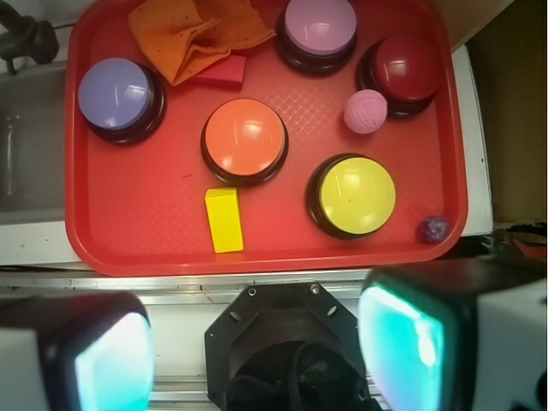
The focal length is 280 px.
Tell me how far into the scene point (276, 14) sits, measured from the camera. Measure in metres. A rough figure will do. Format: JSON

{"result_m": 0.29}

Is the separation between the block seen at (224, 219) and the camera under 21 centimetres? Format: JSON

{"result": false}

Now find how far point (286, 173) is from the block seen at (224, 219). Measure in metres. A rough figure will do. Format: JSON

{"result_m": 0.08}

